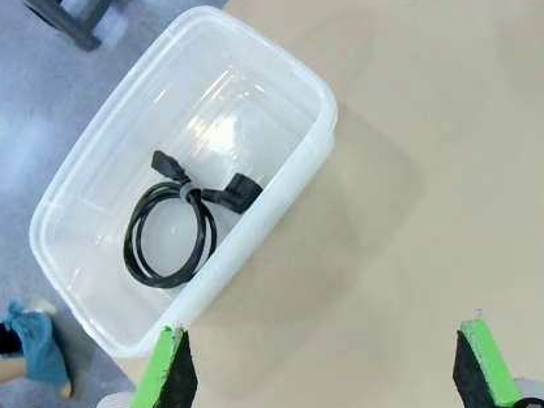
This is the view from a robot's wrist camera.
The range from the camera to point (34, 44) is 78 inches.
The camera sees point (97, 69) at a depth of 71 inches.
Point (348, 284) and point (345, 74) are 9 inches apart.
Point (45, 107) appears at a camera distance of 74 inches.
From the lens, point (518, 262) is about 17 inches away.
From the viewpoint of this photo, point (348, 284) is 19 inches away.
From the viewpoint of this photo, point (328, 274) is 19 inches away.
